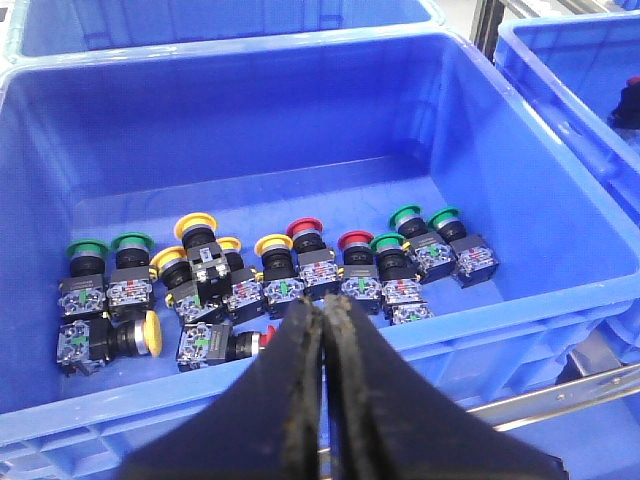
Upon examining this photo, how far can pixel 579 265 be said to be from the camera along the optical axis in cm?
36.4

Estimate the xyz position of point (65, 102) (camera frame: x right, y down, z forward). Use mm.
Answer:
(-229, -103, 443)

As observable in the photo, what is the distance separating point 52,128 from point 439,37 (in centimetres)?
37.9

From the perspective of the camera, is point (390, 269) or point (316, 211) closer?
point (390, 269)

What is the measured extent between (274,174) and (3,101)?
27.0cm

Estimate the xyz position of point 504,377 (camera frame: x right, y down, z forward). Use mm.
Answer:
(136, 118, 364)

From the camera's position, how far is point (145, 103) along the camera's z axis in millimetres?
463

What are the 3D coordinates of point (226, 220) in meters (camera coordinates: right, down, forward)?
(-0.101, 0.003, 0.524)

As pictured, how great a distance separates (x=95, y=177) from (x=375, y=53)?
31.3cm

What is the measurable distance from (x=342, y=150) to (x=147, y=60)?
0.765ft

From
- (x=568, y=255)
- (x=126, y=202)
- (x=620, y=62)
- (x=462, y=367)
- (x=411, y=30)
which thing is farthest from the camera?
(x=620, y=62)

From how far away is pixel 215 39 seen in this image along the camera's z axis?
2.553 feet

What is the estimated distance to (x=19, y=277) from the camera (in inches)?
14.12

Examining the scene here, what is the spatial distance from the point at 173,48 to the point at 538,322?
1.226ft

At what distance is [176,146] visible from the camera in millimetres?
509

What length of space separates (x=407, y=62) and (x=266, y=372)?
1.551 ft

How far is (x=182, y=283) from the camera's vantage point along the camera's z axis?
439mm

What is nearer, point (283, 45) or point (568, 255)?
point (568, 255)

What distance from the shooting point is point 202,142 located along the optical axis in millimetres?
512

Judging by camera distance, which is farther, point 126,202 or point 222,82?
point 126,202

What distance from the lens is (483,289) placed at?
47.7cm

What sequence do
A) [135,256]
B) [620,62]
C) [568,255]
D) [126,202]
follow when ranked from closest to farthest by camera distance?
[568,255], [135,256], [126,202], [620,62]

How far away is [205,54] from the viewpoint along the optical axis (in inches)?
17.49
